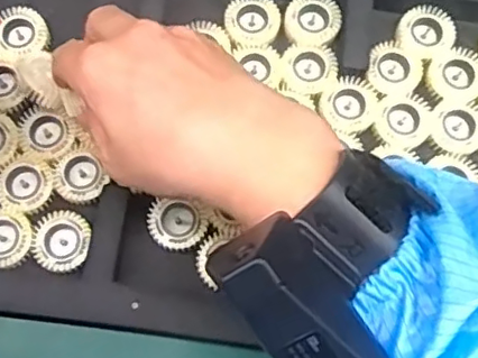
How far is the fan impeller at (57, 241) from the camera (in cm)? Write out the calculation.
Opposite edges: (61, 209), (61, 273)
Physical size ≈ 3.3 cm
Size in the image = 273 − 209 = 64 px
Focal length ≈ 660 px
Depth = focal length × physical size / size in the image = 660 × 3.3 / 64 = 34.0 cm
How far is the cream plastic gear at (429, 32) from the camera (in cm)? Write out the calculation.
Opposite edges: (395, 32), (456, 32)
Physical size ≈ 3.5 cm
Size in the image = 456 − 395 = 61 px
Depth = focal length × physical size / size in the image = 660 × 3.5 / 61 = 37.9 cm
